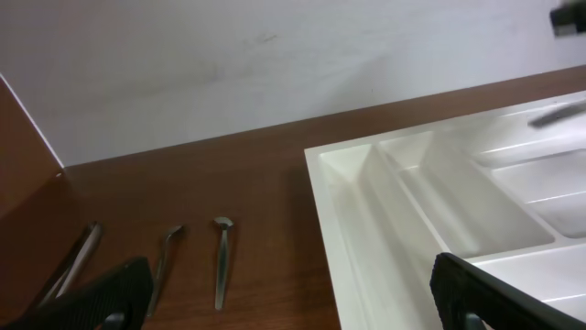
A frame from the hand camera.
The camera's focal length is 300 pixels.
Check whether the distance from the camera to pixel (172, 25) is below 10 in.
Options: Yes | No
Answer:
No
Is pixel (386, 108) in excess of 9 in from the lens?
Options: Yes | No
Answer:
Yes
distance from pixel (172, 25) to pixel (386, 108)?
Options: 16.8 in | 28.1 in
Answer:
16.8 in
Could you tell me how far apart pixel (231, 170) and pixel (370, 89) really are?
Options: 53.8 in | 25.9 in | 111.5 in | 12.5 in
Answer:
12.5 in
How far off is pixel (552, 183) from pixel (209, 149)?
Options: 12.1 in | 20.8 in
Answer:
20.8 in
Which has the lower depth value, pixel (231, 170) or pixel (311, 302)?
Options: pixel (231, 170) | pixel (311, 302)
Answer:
pixel (311, 302)
